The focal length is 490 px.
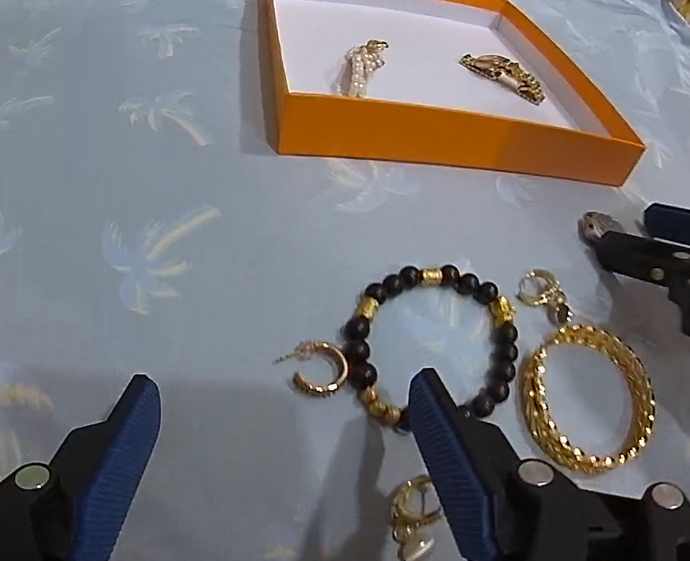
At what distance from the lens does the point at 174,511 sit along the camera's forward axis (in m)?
0.11

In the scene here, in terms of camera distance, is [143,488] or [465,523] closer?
[465,523]

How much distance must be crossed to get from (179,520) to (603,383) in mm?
154

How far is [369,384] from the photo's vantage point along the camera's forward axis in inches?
5.67

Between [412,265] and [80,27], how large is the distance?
0.27 meters

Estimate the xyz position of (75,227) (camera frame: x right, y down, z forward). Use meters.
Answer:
(-0.100, -0.019, 0.160)

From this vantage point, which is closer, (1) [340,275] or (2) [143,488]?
(2) [143,488]

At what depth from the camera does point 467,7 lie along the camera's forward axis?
35.4 centimetres

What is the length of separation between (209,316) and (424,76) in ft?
0.71

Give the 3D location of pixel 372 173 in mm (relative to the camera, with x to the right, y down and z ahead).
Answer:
(13, -47, 212)

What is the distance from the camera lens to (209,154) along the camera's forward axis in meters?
0.20

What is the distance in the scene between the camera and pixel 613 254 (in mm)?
199

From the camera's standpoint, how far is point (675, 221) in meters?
0.22

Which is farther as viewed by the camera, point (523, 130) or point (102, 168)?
point (523, 130)

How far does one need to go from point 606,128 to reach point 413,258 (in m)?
0.18

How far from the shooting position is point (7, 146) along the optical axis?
0.18m

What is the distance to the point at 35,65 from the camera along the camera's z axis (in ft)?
0.73
